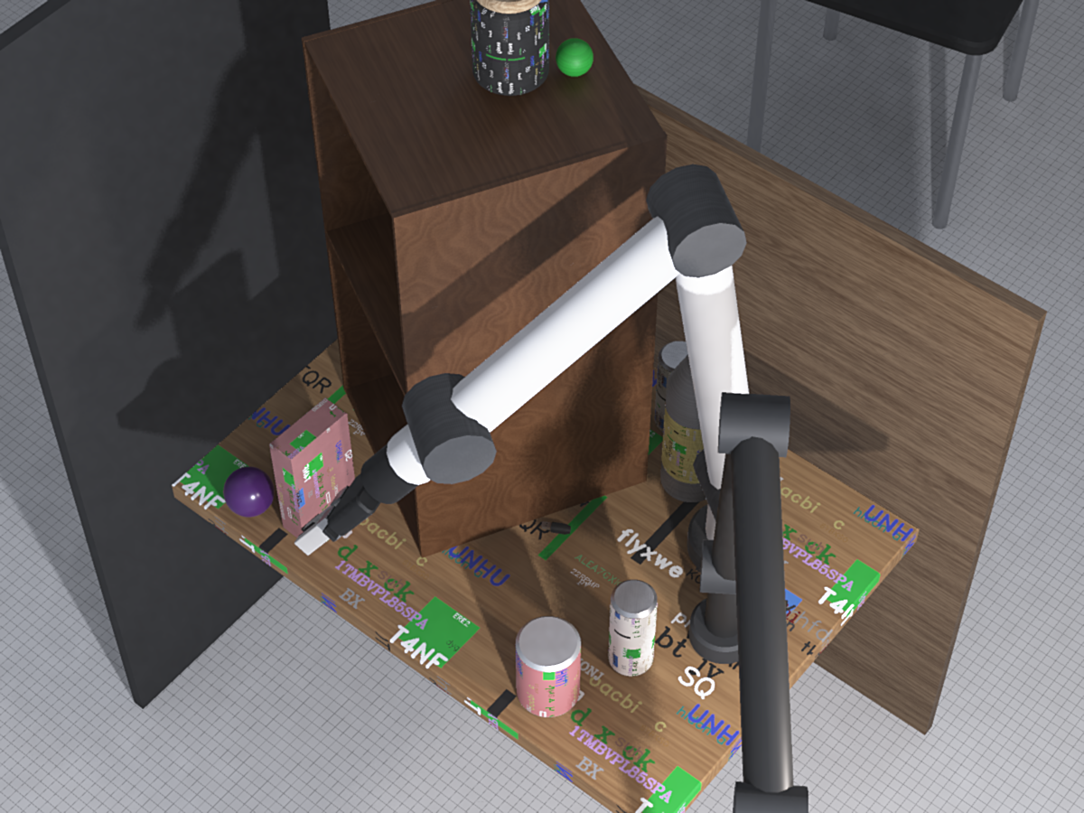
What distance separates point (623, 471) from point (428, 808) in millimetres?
848

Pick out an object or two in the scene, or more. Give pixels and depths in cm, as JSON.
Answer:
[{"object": "plug", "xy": [556, 527], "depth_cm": 267.2}, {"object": "ball", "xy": [248, 491], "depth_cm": 265.2}]

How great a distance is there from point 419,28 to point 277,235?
28.37 inches

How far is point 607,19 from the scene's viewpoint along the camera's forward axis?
4384 mm

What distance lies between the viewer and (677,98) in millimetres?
4243

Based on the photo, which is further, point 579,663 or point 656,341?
point 656,341

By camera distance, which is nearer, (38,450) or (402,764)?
(402,764)

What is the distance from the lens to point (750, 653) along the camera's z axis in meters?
2.026

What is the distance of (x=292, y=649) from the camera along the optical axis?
3.468 m

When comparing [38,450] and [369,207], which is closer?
[369,207]

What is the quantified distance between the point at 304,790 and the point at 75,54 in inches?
51.46

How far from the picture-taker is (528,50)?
2.237 m

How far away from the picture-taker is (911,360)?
2.796 m

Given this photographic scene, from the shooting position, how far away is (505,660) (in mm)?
2568

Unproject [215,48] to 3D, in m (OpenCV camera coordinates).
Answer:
(-0.403, -0.442, 2.680)

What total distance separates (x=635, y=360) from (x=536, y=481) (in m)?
0.212

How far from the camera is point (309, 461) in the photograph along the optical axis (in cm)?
257.2

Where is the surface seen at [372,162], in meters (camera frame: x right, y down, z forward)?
(-0.174, -0.251, 2.229)
